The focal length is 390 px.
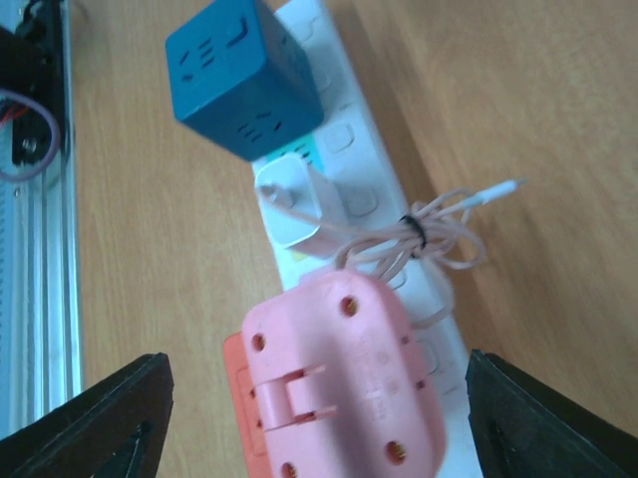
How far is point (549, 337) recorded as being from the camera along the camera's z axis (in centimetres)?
18.5

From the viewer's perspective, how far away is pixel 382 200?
0.671ft

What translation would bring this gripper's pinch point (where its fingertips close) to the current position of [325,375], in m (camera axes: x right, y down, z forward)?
(0.002, 0.008, 0.021)

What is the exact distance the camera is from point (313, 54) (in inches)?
9.58

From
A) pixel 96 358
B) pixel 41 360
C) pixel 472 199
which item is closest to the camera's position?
pixel 472 199

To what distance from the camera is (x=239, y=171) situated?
0.944ft

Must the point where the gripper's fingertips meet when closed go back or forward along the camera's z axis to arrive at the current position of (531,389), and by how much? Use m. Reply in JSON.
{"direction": "back", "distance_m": 0.025}

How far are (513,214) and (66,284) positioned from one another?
36.0 centimetres

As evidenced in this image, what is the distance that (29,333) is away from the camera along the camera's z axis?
0.35m

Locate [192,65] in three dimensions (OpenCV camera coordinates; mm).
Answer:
(-63, -87, 199)

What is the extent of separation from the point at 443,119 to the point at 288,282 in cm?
13.1

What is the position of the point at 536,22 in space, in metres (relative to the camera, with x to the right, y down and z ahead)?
(0.124, -0.121, 0.218)

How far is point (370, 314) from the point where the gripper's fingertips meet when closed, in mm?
26

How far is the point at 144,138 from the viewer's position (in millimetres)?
343

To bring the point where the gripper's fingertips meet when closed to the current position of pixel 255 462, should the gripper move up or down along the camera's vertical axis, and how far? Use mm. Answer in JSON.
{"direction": "down", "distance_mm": 46}

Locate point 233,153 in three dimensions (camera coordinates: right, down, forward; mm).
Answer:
(-49, -49, 231)

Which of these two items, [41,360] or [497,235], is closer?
[497,235]

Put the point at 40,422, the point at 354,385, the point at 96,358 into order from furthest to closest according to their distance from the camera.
the point at 96,358 → the point at 354,385 → the point at 40,422

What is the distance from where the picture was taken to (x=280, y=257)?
8.85 inches

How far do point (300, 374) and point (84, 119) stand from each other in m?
0.38

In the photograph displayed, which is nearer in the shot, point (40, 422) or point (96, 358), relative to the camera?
point (40, 422)

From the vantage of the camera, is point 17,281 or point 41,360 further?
point 17,281

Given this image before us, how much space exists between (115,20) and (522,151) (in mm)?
415

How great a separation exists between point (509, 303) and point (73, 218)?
365 millimetres

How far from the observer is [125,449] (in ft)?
0.26

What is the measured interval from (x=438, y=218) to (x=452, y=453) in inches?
4.01

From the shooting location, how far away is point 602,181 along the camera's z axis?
18.9 centimetres
